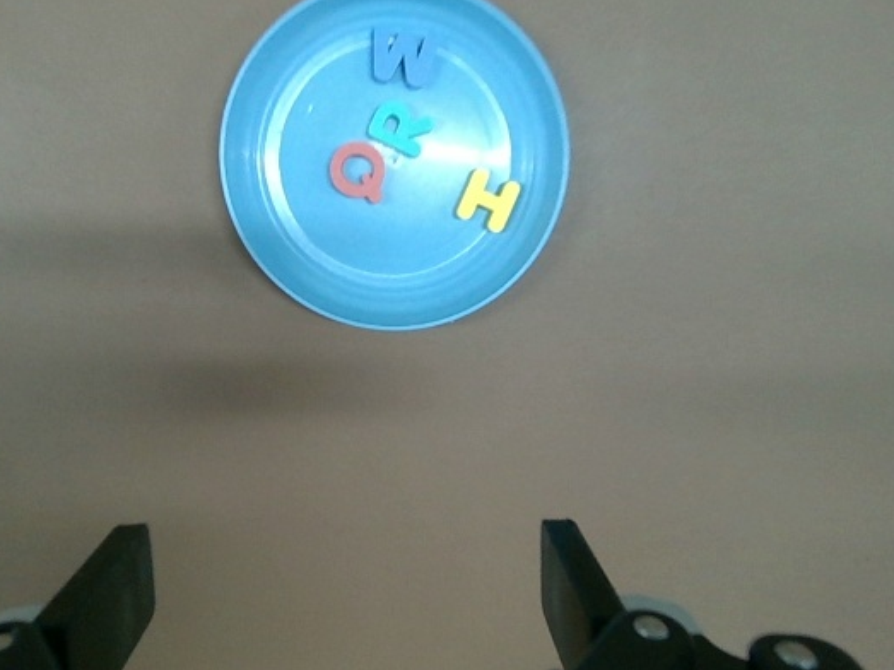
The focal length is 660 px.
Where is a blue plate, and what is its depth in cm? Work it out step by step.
Pixel: (397, 137)
Opposite edges: (221, 152), (570, 152)
Apparent span = 570 - 221 = 349 px
Actual span: about 19.6 cm
Depth = focal length * actual span / apparent span = 660 * 19.6 / 349 = 37.1 cm
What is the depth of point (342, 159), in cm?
38.6
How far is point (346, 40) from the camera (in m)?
0.38
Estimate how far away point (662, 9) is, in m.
0.39
